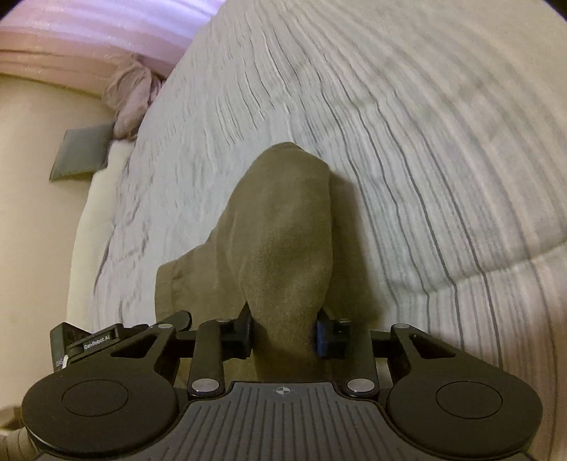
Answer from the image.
[request] I want to know how far the surface at (59, 262) is from the camera. [inches]
[reply] The image puts the surface at (59, 262) at a depth of 37.8 inches.
[request] What's the as-the-crow-flies distance from the surface at (101, 200) to the surface at (158, 67)? [inches]
[reply] Between the surface at (101, 200) and the surface at (158, 67), the distance is 37.6 inches.
[request] farther from camera: the surface at (158, 67) than the surface at (101, 200)? Return a boolean.
[reply] true
[request] Along the viewing direction, how far away is the surface at (96, 90)? [inches]
[reply] The surface at (96, 90) sits 50.6 inches from the camera.
[request] how far away is the surface at (484, 264) from the camera in this shot
[inches]
[reply] The surface at (484, 264) sits 4.9 inches from the camera.
[request] Estimate the true distance between the surface at (439, 152) and the surface at (59, 262). [inches]
[reply] The 3D distance between the surface at (439, 152) and the surface at (59, 262) comes to 58.2 inches.
